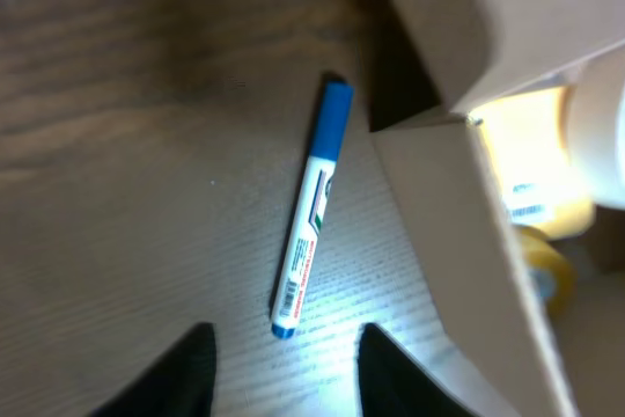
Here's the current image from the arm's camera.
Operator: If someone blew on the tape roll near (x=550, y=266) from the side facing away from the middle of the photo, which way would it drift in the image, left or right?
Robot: left
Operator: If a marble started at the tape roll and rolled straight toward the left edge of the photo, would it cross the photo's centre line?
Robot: yes
